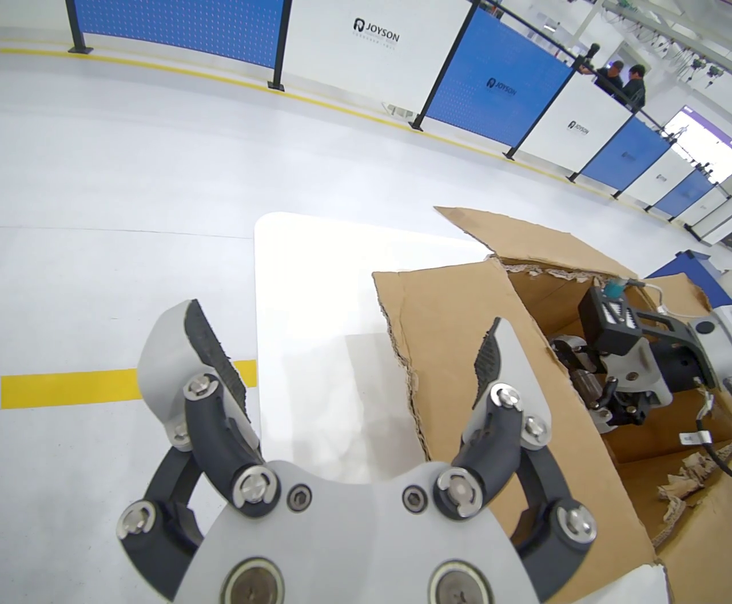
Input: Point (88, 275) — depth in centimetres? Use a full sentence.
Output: The distance from the camera to point (88, 275) comes out to 91.4 centimetres.
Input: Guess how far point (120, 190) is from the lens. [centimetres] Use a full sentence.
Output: The depth of point (120, 190) is 114.4 centimetres.
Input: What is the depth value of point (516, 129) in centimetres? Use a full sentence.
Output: The distance from the camera to point (516, 129) is 312.0 centimetres.
